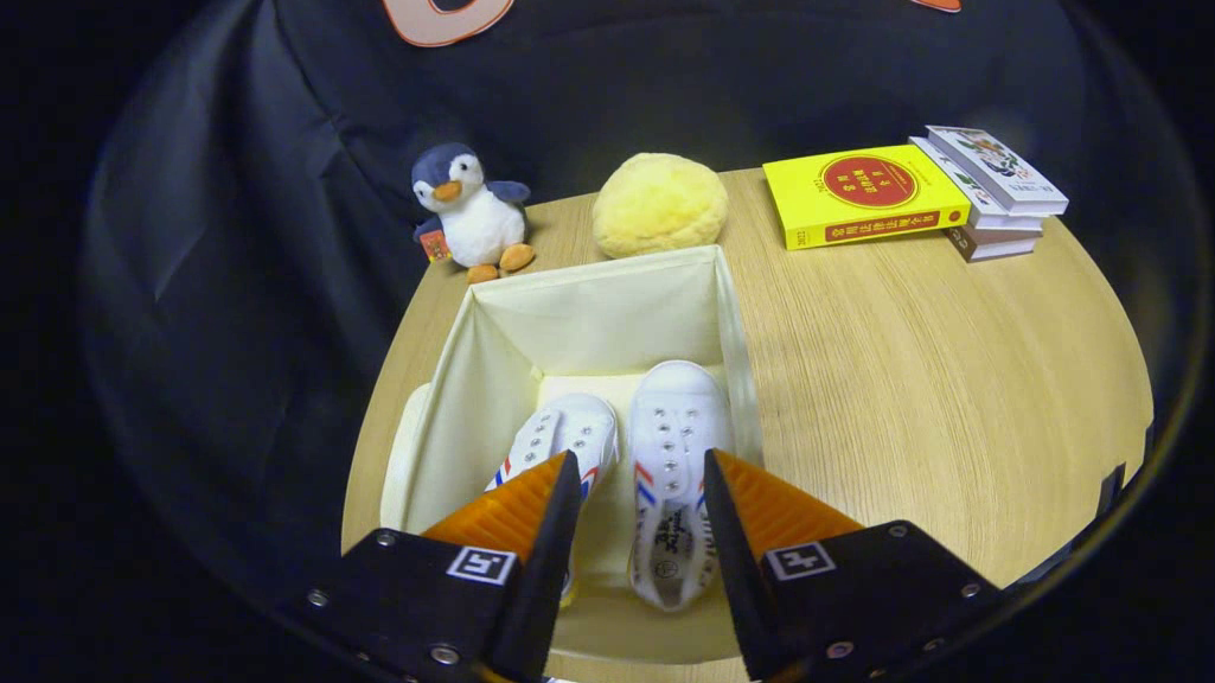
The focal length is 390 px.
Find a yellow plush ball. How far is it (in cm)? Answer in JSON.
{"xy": [659, 205], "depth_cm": 40.4}
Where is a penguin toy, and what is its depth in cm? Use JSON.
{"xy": [480, 221], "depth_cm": 47.9}
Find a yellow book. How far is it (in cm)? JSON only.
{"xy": [865, 193], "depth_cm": 41.8}
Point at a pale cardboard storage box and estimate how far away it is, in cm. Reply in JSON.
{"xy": [560, 330], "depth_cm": 30.7}
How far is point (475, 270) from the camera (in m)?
0.51
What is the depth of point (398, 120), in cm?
61.7
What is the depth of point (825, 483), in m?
0.25
